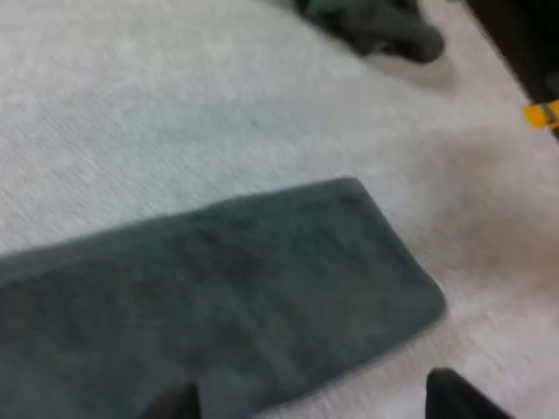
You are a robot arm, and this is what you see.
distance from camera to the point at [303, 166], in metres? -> 0.384 m
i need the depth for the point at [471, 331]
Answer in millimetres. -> 385 mm
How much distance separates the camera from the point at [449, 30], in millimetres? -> 584 mm
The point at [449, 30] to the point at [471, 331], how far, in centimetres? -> 35.2 cm
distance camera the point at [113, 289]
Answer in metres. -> 0.278 m
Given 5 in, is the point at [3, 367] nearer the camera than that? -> no
